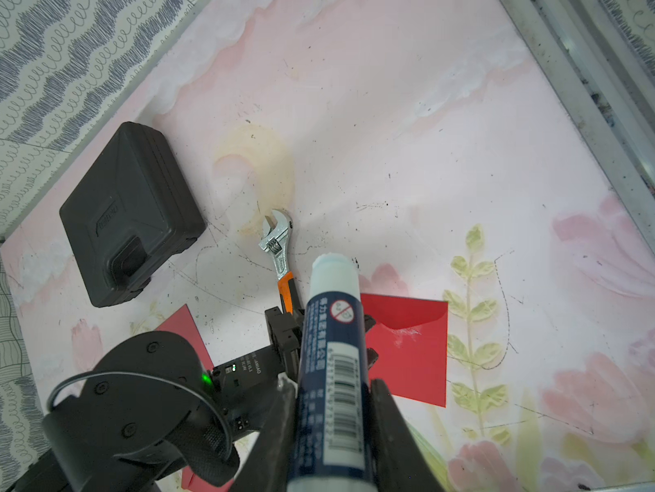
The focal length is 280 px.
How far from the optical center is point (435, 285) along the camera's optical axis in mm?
305

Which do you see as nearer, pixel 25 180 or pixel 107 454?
pixel 107 454

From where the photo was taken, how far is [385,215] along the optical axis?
32.3 cm

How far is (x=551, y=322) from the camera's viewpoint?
0.27 meters

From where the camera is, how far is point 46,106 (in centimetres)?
48.2

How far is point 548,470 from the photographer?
0.897 ft

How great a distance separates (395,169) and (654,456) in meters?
0.34

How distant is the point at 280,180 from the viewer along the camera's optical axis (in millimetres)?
376

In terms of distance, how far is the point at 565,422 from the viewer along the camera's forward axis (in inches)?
10.46

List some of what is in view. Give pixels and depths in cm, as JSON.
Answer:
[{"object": "orange-handled wrench", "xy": [277, 252], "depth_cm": 37.2}, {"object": "glue stick", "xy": [333, 361], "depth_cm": 8.8}]

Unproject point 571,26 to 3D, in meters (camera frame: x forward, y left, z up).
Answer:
(0.261, -0.236, 0.198)

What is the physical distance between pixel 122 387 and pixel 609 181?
1.307 feet

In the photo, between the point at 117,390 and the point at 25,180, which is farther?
the point at 25,180

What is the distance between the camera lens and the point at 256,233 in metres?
0.40

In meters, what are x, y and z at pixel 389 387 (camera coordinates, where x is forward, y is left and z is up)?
(0.330, -0.074, -0.157)

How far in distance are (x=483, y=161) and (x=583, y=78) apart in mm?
107

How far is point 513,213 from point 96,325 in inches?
28.89

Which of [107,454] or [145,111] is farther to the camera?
[145,111]
